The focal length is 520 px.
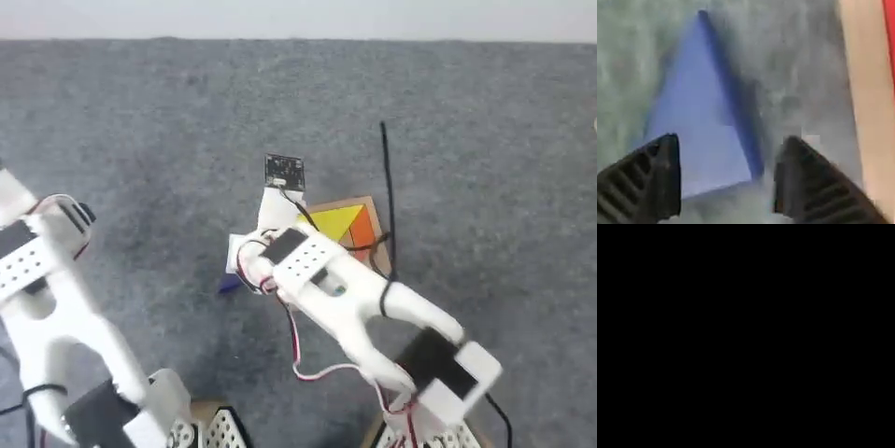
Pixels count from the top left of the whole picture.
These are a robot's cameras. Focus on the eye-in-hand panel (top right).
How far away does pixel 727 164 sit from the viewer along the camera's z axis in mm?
145

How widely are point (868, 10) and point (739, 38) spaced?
0.037 m

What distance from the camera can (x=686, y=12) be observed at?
146 millimetres

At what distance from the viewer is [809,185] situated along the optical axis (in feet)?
0.374

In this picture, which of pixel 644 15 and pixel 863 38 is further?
pixel 644 15

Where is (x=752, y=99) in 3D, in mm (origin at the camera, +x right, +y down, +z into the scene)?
(2, -3, 146)

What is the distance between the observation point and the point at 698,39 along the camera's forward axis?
0.143 m

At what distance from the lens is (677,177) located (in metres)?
0.127

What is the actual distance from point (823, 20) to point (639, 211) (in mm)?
69

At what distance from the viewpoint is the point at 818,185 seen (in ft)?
0.375

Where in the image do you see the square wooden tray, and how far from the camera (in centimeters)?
[848, 1], 12.5 centimeters

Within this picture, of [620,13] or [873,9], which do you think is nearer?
[873,9]

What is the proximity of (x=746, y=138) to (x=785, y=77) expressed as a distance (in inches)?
0.78

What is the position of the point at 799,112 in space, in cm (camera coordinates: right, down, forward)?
(1.5, 0.0, 14.3)

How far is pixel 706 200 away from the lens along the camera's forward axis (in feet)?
0.513

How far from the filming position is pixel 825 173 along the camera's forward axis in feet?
0.387

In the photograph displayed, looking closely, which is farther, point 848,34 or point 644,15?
point 644,15
